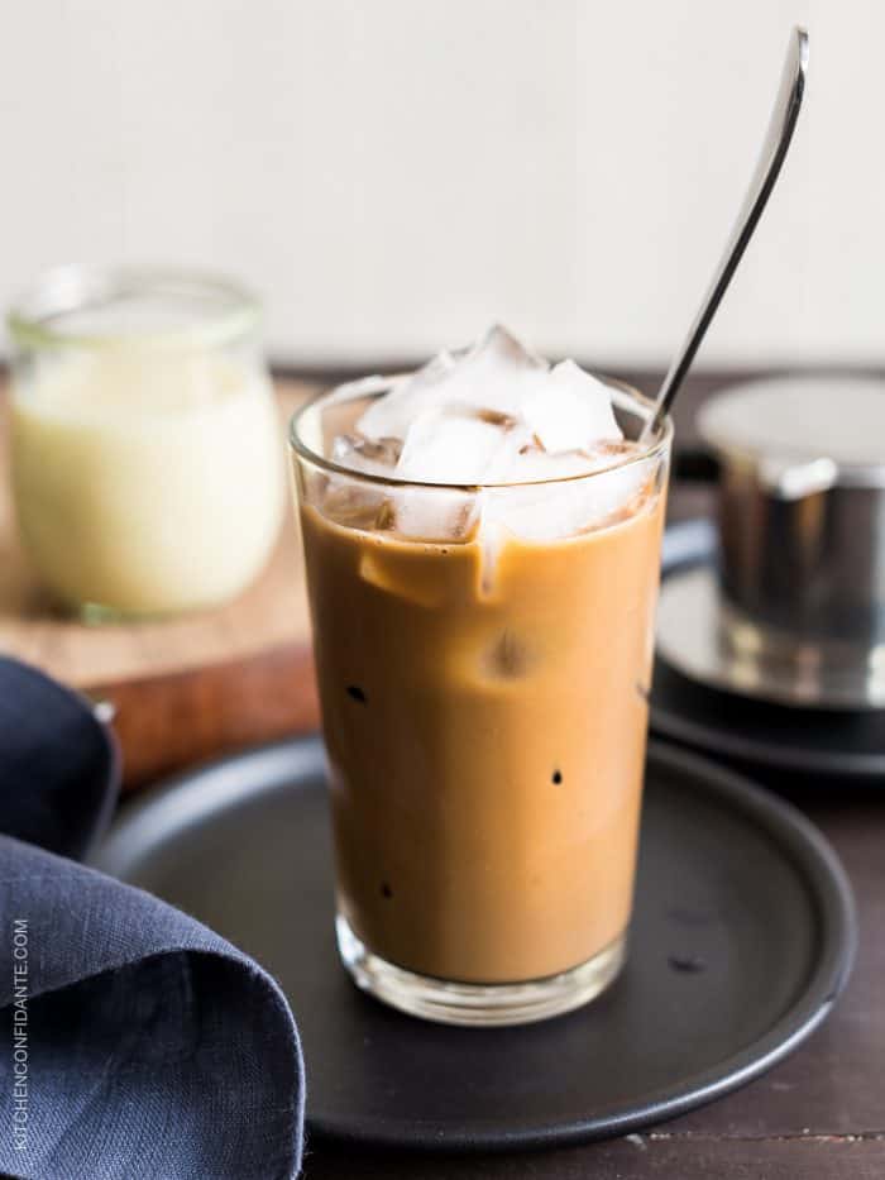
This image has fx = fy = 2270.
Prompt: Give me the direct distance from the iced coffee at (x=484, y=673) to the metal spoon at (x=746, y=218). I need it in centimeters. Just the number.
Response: 10

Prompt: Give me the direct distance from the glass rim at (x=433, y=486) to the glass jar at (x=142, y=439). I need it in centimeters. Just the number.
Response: 22

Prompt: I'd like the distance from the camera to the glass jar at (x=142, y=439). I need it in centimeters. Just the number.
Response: 64

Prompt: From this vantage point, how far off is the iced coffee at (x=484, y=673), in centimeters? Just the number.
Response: 45

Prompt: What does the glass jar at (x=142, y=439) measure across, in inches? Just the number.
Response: 3

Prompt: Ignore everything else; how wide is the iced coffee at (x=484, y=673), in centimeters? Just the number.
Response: 7

